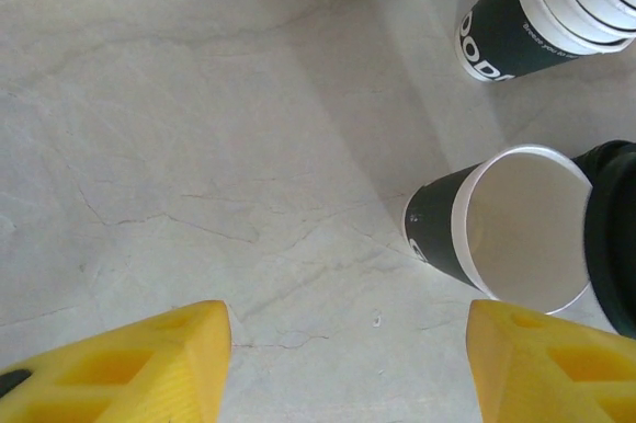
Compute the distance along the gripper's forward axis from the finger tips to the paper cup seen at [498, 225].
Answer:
0.192 m along the approach axis.
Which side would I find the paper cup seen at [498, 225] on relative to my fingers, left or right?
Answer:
It's right for the paper cup seen at [498, 225].
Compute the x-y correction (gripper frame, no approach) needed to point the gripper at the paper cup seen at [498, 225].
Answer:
Move 0.111 m to the right and 0.106 m down.
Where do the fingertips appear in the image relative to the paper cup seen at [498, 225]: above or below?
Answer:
The fingertips appear below the paper cup seen at [498, 225] in the image.
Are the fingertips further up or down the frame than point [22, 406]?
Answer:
In the frame, the fingertips appear further up.
